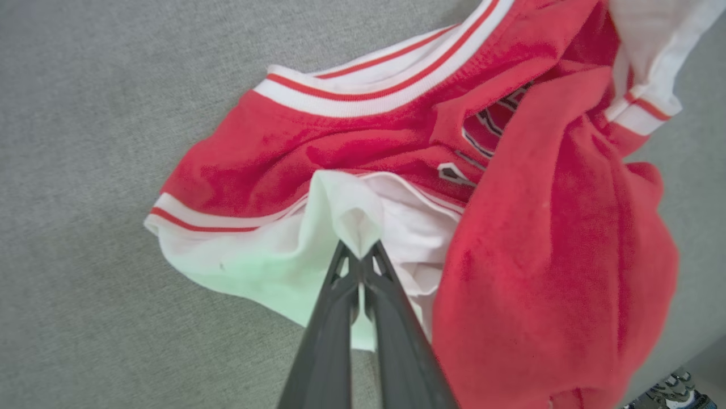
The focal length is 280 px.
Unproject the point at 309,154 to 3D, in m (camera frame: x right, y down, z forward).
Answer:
(-0.026, -0.022, 0.141)

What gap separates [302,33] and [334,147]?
0.09 meters

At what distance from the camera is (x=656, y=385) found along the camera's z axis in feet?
0.70

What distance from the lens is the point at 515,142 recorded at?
12.8 centimetres

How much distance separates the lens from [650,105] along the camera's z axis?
5.25 inches

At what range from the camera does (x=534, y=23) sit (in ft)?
0.46

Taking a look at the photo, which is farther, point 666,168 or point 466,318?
point 666,168

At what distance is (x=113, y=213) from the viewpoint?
154 mm

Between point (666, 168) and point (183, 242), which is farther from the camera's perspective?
point (666, 168)

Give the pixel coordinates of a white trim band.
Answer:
[392, 79]

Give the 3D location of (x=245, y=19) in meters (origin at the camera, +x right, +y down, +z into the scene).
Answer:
(-0.073, -0.114, 0.174)

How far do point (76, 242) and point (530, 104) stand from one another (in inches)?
9.95

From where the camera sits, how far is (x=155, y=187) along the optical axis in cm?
15.8

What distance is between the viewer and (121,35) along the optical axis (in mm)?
161

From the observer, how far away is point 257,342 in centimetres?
15.9

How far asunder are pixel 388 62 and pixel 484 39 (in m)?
0.05

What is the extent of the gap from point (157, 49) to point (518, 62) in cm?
20.9
